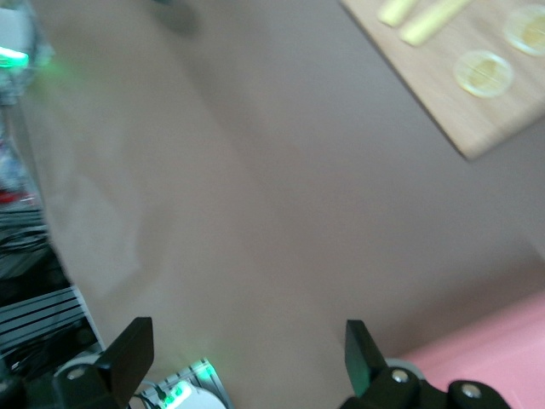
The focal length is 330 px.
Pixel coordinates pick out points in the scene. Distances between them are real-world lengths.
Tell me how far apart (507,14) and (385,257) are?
394mm

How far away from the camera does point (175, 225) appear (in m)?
0.697

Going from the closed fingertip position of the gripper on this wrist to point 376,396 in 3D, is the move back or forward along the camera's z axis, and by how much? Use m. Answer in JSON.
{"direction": "back", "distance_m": 0.071}

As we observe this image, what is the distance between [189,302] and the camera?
696 millimetres

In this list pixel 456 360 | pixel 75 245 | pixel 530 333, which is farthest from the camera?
pixel 75 245

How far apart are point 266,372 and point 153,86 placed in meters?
0.631

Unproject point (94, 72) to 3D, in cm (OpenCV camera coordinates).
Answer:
(-41.5, -31.0, 75.5)

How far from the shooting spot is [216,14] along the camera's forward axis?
63.6cm

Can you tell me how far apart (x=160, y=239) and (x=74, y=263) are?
27.9 centimetres

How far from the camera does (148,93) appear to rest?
2.310 feet

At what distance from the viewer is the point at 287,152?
602 mm

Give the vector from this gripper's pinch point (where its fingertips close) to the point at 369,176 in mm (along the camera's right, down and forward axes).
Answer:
(169, -109, 389)

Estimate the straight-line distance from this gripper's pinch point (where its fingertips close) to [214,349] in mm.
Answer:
581

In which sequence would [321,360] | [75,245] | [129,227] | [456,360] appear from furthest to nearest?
[75,245] > [129,227] > [321,360] > [456,360]

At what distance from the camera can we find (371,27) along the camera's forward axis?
528mm

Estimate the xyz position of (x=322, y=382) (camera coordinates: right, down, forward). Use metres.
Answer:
(0.088, 0.323, 0.601)

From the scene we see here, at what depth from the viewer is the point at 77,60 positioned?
2.534ft

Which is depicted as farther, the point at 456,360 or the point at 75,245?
the point at 75,245

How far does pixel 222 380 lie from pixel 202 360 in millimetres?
60

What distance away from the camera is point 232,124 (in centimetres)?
63.8

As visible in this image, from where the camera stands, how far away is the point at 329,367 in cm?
59.4

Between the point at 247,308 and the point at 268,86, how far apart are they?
1.401 ft

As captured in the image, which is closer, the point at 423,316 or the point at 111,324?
the point at 423,316

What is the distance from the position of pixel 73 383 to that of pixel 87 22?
893mm

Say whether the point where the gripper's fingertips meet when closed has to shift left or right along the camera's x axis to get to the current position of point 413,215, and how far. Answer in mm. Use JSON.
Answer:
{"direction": "right", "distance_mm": 235}

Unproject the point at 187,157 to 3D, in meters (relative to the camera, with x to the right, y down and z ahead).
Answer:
(-0.178, -0.100, 0.677)

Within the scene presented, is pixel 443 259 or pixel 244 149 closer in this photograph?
pixel 443 259
